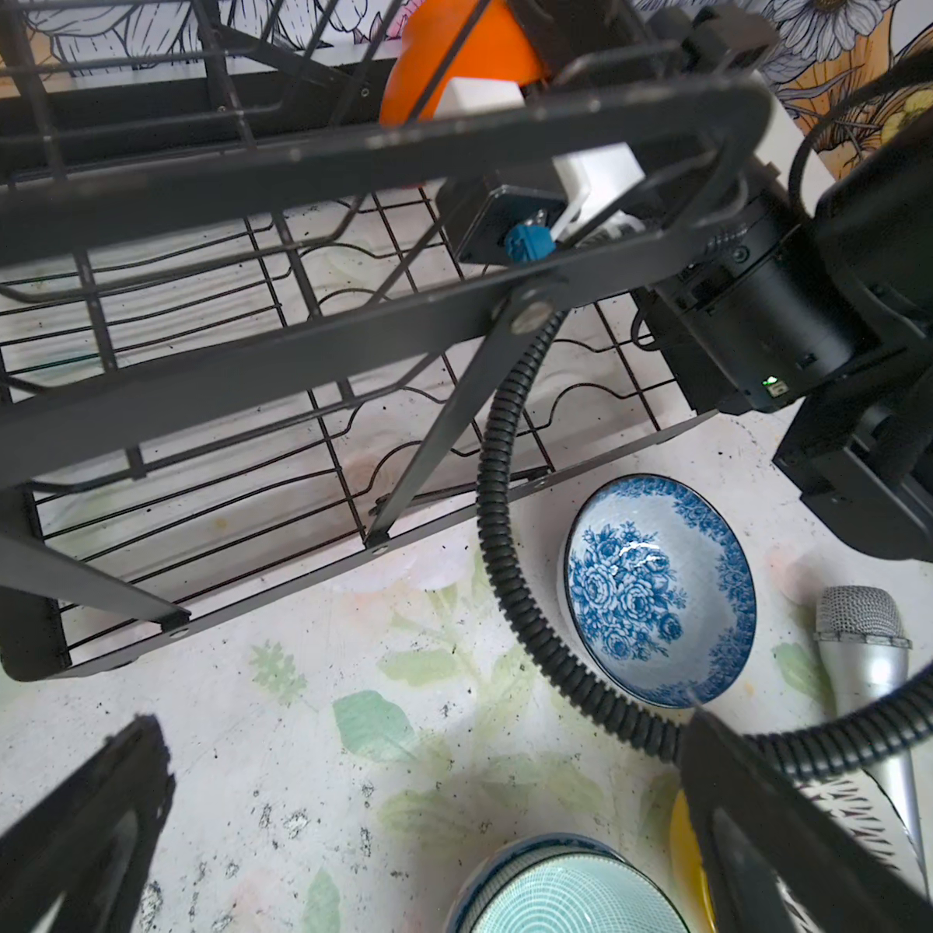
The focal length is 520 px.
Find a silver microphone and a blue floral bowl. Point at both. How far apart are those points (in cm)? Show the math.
Silver microphone: pixel (857, 633), depth ≈ 33.0 cm
Blue floral bowl: pixel (660, 594), depth ≈ 33.8 cm
Gap across the image ≈ 12.3 cm
Depth gap = 33.8 - 33.0 = 0.8 cm
Total distance = √(gap across the image² + depth gap²) = √(12.3² + 0.8²) = 12.3 cm
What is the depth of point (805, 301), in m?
0.190
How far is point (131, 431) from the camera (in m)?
0.082
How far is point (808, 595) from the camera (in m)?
0.377
